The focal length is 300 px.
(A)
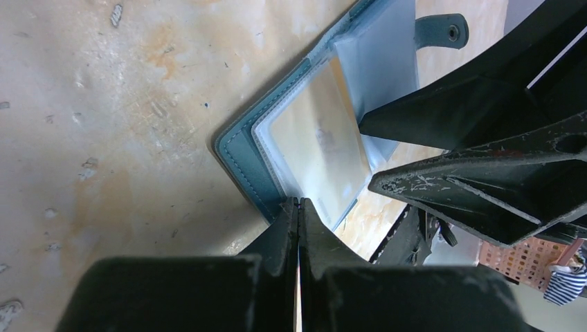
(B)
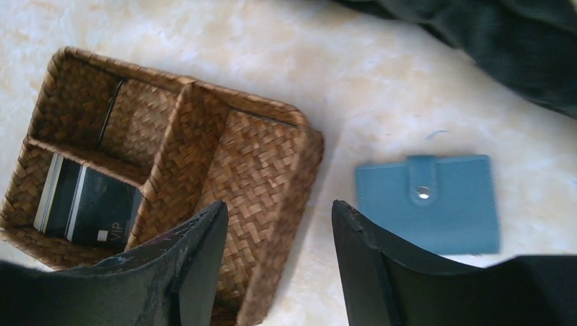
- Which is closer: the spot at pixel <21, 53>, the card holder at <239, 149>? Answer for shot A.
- The spot at pixel <21, 53>
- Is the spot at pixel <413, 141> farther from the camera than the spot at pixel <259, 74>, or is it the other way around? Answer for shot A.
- The spot at pixel <413, 141>
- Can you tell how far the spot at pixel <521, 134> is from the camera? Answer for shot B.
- 9 inches
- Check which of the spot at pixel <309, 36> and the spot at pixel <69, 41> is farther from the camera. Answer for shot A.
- The spot at pixel <309, 36>
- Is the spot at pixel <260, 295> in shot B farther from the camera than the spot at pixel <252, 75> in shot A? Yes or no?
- Yes
